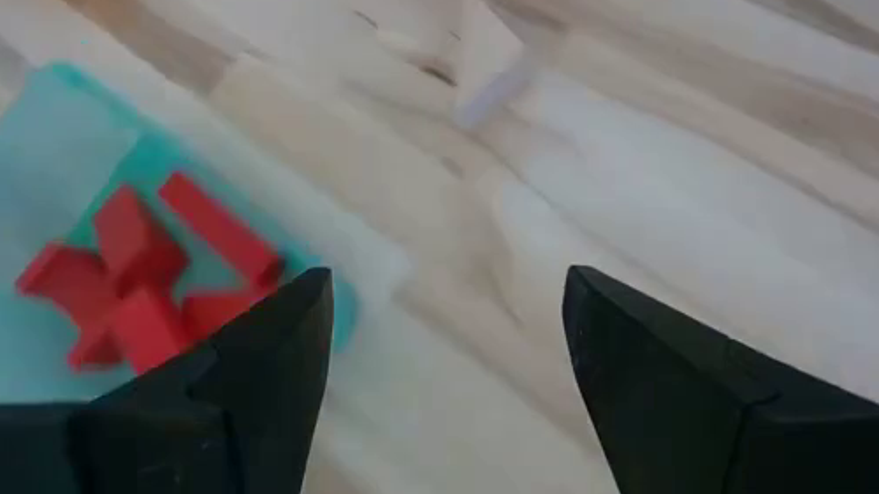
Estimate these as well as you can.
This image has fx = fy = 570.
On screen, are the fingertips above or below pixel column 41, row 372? Above.
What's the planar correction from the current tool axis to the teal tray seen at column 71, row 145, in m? 0.182 meters to the left and 0.023 meters down.
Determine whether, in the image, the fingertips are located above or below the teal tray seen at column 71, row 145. Below.
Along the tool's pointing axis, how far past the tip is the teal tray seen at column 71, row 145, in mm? 187 millimeters.
